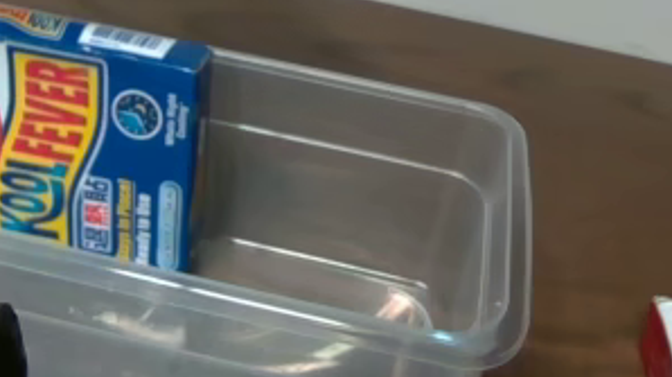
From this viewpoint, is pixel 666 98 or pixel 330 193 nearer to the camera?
pixel 330 193

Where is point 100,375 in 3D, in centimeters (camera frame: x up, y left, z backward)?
(-6.0, 7.6, -25.1)

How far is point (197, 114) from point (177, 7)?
0.300 metres

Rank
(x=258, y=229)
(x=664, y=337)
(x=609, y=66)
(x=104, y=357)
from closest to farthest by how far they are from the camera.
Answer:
(x=104, y=357), (x=664, y=337), (x=258, y=229), (x=609, y=66)

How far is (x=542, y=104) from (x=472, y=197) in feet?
0.742

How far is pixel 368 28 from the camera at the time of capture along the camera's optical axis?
0.564 metres

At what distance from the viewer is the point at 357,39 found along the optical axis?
1.798 feet

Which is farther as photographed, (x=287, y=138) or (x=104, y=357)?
(x=287, y=138)

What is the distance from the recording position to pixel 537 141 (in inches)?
18.28

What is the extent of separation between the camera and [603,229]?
40.2 cm

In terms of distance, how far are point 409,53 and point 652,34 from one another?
0.202 meters

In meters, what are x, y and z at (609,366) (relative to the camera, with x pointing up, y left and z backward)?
(-0.079, -0.123, -0.330)

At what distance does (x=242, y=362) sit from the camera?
229 mm

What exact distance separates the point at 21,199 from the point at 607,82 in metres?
0.413

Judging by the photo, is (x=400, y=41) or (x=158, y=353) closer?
(x=158, y=353)

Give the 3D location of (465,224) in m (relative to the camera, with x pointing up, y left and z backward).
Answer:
(-0.015, -0.055, -0.309)

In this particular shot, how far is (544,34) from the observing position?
585 millimetres

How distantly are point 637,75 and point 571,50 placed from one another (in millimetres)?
55

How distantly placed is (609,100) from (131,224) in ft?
1.181

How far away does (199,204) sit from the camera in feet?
1.073

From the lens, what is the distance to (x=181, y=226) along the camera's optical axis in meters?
0.312

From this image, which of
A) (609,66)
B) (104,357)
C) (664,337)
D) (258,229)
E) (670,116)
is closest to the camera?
(104,357)

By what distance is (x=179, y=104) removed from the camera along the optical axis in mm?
282
